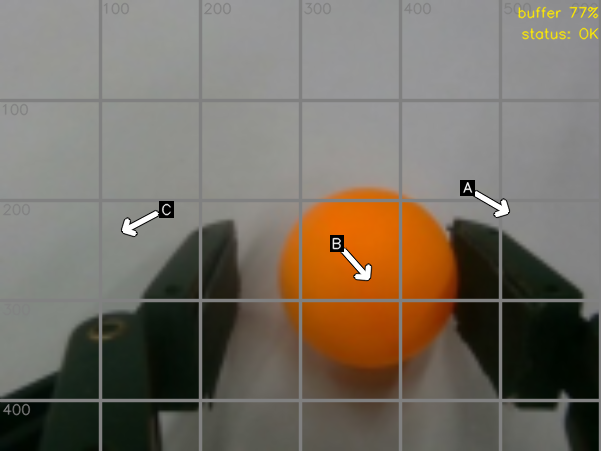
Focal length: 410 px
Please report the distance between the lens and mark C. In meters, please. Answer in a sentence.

It's about 0.116 m away.

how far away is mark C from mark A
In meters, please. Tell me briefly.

Around 0.119 m.

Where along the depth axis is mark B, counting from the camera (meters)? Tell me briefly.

Around 0.076 m.

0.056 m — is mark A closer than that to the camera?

no

